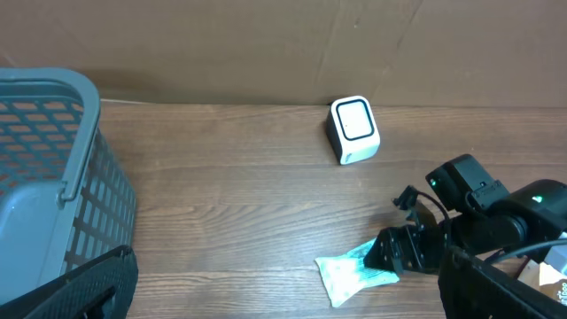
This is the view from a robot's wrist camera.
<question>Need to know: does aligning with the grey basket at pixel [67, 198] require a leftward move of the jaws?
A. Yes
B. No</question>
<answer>A.</answer>
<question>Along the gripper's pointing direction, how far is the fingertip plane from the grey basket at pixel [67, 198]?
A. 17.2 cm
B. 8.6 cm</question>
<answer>A.</answer>
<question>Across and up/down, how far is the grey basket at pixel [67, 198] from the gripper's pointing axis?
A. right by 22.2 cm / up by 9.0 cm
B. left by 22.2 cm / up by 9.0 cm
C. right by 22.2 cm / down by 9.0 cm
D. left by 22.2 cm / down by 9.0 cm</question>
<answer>D.</answer>
